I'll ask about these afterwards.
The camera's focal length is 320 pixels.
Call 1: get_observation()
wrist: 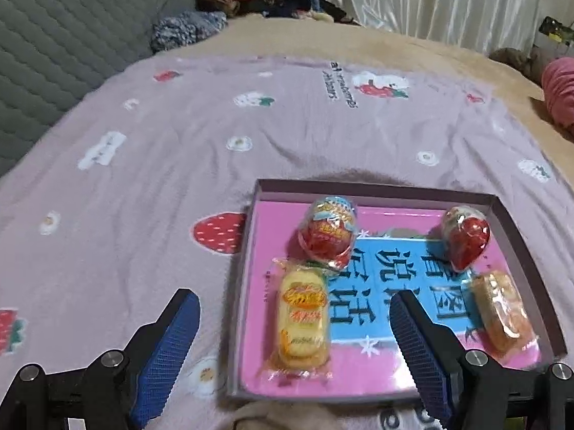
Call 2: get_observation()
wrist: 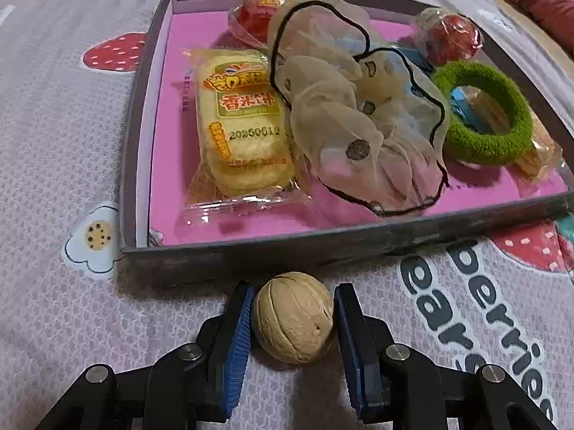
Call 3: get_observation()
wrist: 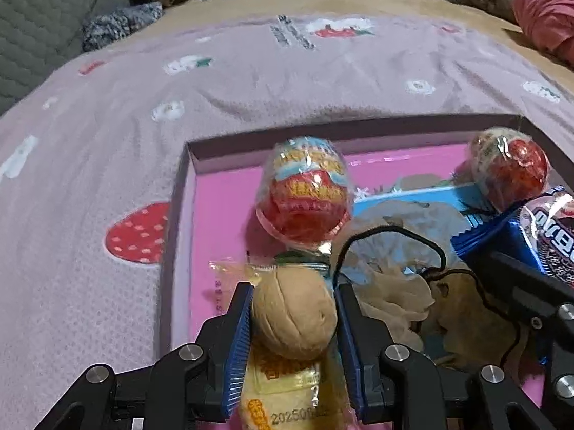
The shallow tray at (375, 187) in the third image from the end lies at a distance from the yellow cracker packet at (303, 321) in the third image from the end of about 18.7 cm.
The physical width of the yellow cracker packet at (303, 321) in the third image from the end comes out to 4.2 cm.
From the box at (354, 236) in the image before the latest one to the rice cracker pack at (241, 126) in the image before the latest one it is 6.2 cm.
